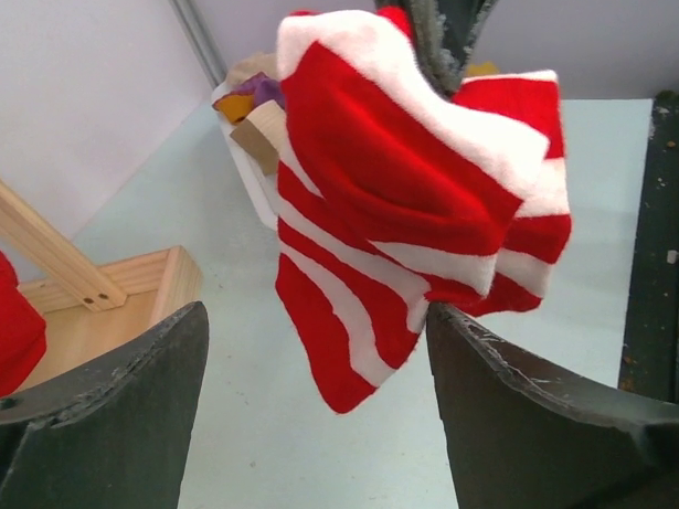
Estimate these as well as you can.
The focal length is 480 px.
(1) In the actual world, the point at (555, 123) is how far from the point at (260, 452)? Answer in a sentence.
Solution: In the real scene, the point at (555, 123) and the point at (260, 452) are separated by 364 mm, point to point.
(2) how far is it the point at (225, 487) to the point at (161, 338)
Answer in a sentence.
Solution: The distance from the point at (225, 487) to the point at (161, 338) is 330 mm.
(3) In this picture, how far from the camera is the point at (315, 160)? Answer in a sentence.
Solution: In camera coordinates, the point at (315, 160) has a depth of 119 mm.
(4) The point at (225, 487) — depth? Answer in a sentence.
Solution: As far as I can tell, the point at (225, 487) is 385 mm from the camera.
